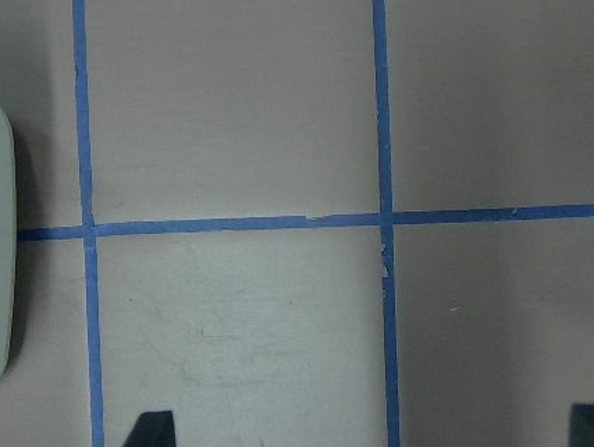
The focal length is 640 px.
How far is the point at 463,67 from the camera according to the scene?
500 mm

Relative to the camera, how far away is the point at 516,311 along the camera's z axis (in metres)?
0.512

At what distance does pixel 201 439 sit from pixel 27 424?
144mm

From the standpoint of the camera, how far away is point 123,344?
0.536m

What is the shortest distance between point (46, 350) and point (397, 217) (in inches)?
12.03

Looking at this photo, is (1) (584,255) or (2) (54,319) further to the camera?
(2) (54,319)

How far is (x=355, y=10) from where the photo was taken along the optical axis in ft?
1.649

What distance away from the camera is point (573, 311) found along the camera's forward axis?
20.04 inches

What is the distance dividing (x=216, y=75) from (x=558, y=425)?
1.281 ft

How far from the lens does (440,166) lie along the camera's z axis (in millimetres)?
507

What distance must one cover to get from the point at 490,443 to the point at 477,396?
0.129ft

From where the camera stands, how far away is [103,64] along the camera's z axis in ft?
1.708

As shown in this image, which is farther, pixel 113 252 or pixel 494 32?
pixel 113 252

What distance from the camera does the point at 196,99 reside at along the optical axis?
1.697ft

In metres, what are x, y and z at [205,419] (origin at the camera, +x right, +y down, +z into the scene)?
(-0.074, 0.159, 0.536)

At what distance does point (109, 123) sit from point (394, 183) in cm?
23.5

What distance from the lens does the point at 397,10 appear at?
500mm

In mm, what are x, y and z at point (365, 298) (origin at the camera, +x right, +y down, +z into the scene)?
(55, 60, 520)

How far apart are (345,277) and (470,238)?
0.104 meters

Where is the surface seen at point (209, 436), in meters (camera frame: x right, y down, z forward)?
(-0.071, 0.173, 0.537)
